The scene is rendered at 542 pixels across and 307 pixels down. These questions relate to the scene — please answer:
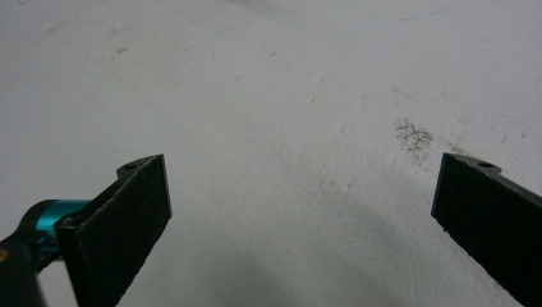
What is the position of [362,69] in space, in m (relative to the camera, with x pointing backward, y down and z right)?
(-0.176, -0.053, 0.058)

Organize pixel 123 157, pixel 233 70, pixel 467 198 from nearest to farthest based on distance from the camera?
pixel 467 198 < pixel 123 157 < pixel 233 70

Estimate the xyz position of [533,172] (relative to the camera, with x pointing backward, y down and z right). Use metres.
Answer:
(-0.126, 0.009, 0.120)

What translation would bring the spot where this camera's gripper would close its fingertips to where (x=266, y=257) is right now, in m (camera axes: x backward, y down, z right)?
(-0.009, 0.039, -0.011)

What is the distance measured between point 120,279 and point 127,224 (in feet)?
0.043

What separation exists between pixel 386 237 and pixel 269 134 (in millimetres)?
79

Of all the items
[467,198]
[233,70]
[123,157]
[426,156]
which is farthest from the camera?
[233,70]

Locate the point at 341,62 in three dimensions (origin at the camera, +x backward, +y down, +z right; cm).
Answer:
(-18.2, -6.0, 4.7)

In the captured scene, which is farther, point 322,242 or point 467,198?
point 322,242

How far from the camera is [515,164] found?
12.9 cm

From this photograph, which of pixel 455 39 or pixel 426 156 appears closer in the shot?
pixel 426 156

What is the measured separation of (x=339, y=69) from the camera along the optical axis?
0.179 m

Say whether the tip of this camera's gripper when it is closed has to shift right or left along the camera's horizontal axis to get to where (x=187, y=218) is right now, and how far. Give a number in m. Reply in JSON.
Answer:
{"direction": "left", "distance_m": 0.050}

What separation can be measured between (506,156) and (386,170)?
0.057 m

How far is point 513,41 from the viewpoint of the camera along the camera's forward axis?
17.3 cm

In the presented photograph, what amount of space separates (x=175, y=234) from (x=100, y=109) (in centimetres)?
11.4

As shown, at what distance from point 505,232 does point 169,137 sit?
0.157 meters

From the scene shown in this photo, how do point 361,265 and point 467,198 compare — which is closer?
point 467,198

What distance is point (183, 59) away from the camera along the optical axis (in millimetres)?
206

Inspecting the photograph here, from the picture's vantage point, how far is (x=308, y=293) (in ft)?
0.365

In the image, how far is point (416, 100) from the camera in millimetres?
157

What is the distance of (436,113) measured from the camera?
0.495ft

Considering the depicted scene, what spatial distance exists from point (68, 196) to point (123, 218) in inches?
4.41

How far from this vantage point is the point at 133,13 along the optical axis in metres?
0.255

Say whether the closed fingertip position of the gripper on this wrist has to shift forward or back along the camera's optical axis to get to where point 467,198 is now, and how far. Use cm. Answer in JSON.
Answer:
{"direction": "back", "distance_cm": 3.1}

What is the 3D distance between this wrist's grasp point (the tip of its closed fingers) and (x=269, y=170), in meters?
0.034

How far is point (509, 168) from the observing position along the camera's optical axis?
5.07 inches
